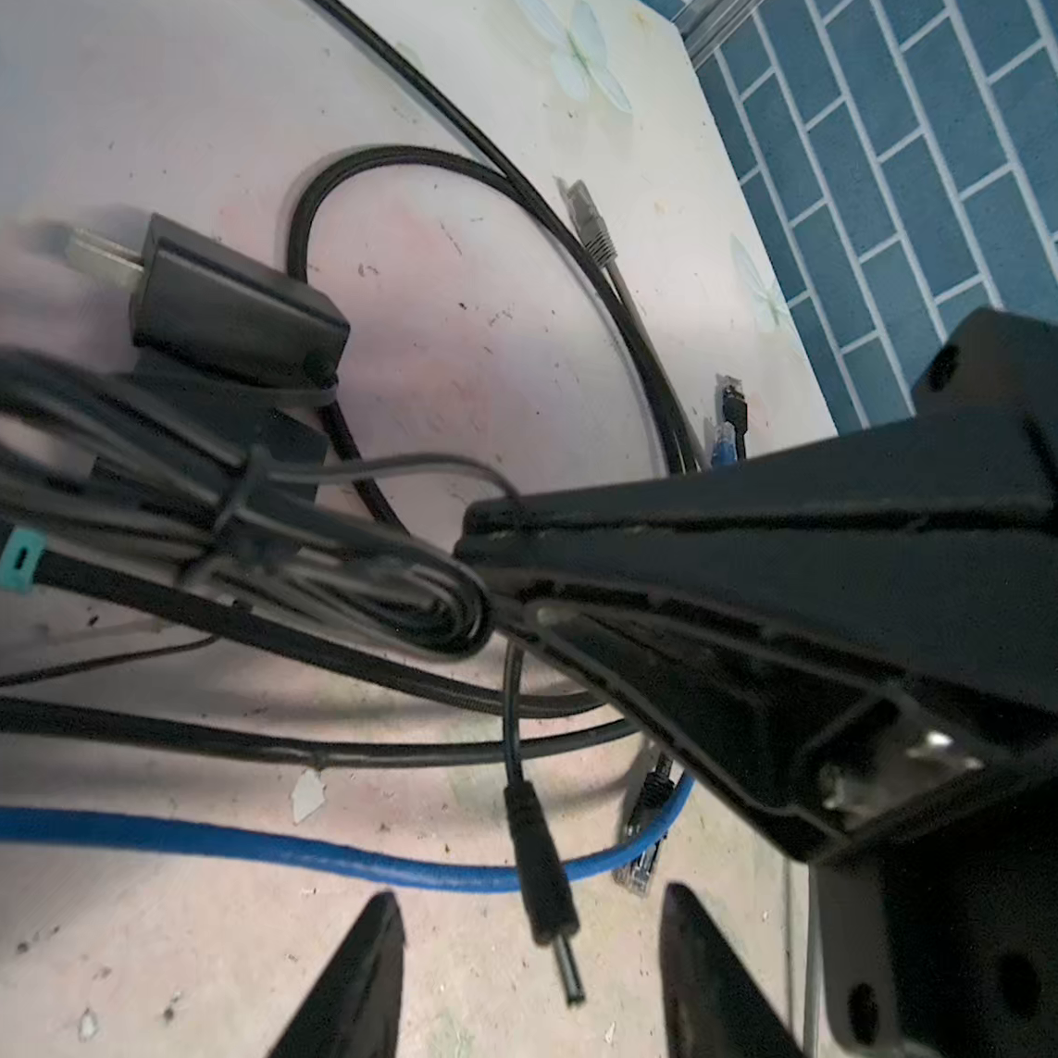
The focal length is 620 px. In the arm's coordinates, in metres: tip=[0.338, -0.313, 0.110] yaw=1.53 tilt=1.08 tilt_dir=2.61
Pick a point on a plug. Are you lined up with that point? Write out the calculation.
Plug: at (220, 311)
Where the gripper would land if lowered vertically: (270, 894)
Offset right in the picture ≈ -0.046 m
Offset up in the picture ≈ 0.130 m
Picture right, in the arm's axes = (cos(yaw), sin(yaw)) = (cos(1.53), sin(1.53)) = (0.041, 0.999)
Picture up, in the arm's axes = (-sin(yaw), cos(yaw)) = (-0.999, 0.041)
Move = offset right × picture right + offset up × picture up = -0.046 × (0.041, 0.999) + 0.130 × (-0.999, 0.041) = (-0.132, -0.041) m
Target = tip + move = (0.338, -0.313) + (-0.132, -0.041) = (0.206, -0.354) m
Distance to move = √((-0.132)² + (-0.041)²) = 0.138 m
Lined up (within 0.02 m)? 0.138 ≥ 0.02, so no
